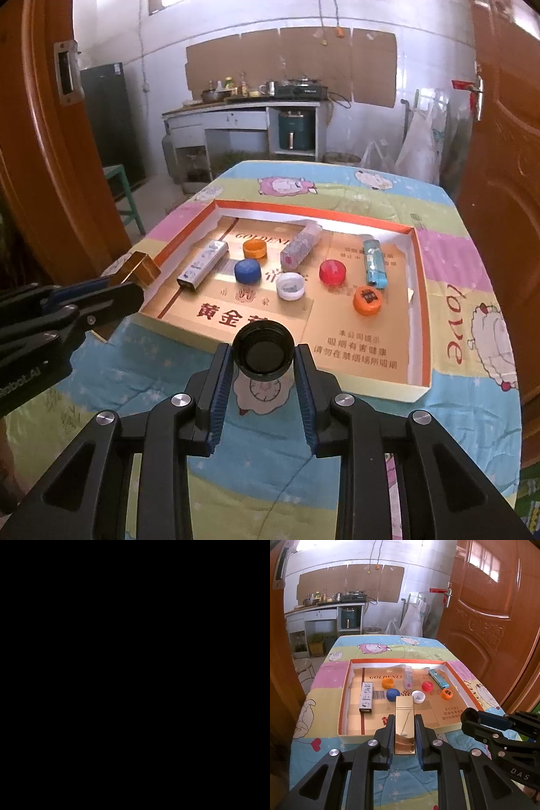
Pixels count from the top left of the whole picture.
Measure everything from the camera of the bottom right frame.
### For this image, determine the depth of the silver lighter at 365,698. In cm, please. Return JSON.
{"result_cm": 24.7}

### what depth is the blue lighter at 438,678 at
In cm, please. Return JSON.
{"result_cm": 35.0}

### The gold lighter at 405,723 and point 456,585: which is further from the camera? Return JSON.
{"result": "point 456,585"}

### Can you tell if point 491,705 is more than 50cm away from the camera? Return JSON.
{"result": false}

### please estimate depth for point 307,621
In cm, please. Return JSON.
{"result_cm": 124.3}

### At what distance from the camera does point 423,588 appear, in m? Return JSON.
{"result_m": 1.781}

